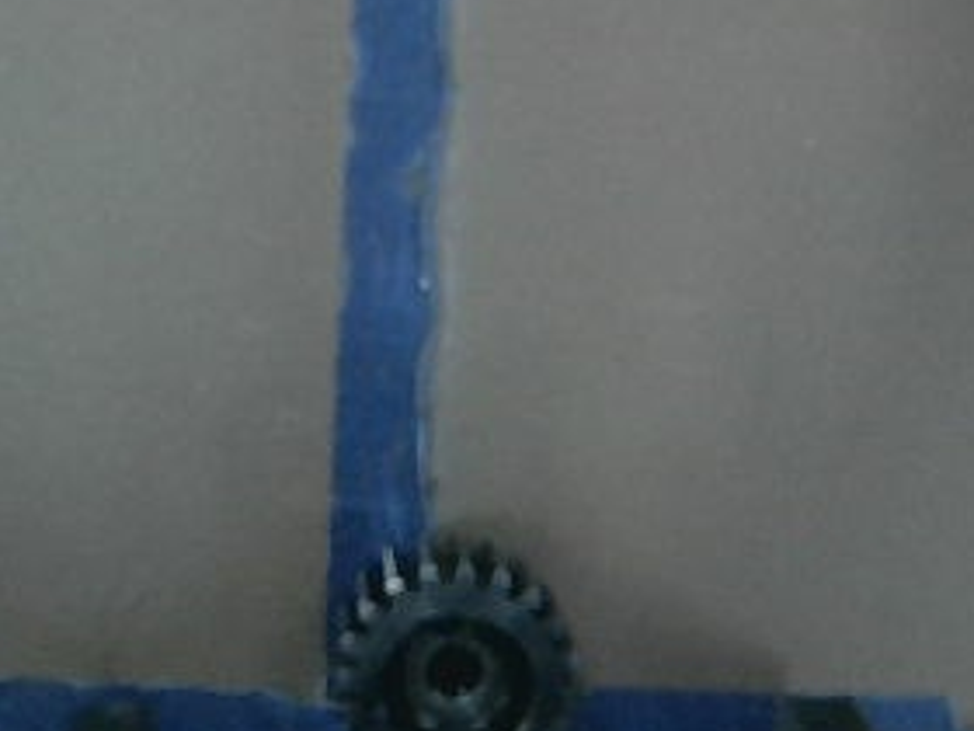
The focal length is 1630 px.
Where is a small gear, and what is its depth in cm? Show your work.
Position in the image: (453, 656)
Endpoints: (332, 651), (573, 681)
Span in the image = √((573 − 332)² + (681 − 651)²) = 243 px
Physical span ≈ 2.3 cm
Distance = focal length × physical span / span in the image = 1630 × 2.3 / 243 = 15.4 cm
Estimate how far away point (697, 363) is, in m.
0.156
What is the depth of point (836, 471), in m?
0.158
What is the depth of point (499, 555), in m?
0.156
